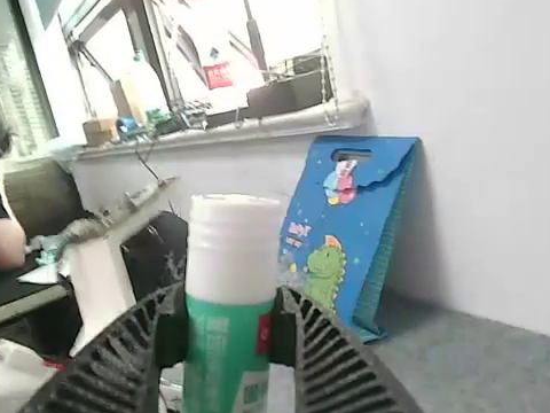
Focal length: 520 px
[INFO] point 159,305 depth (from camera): 0.4 ft
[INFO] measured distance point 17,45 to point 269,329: 9.4 ft
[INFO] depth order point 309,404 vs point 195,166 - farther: point 195,166
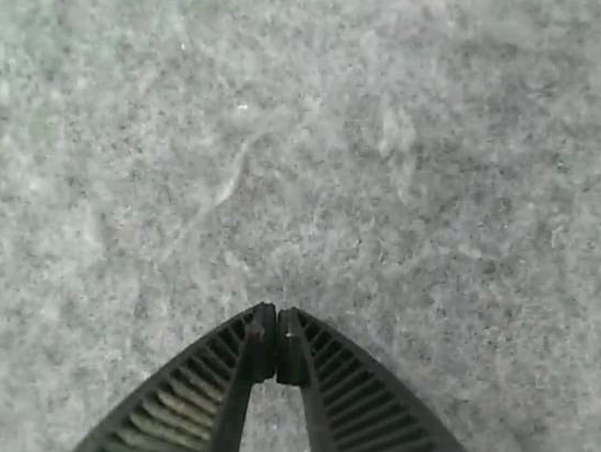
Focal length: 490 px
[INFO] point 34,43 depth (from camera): 0.5 ft
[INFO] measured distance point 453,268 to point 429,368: 0.1 ft
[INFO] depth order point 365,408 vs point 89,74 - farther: point 89,74
